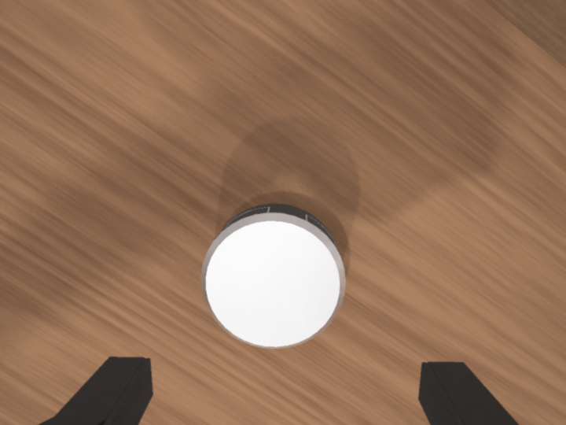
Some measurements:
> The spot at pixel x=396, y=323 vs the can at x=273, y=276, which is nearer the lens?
the can at x=273, y=276
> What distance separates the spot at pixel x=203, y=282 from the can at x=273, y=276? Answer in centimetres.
~4.2cm
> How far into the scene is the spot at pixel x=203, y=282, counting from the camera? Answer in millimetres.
~226mm
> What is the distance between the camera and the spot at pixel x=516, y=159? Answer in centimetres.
~23.8cm
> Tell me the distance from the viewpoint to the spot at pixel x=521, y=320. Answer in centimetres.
~26.1cm
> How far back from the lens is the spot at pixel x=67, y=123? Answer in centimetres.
~24.1cm
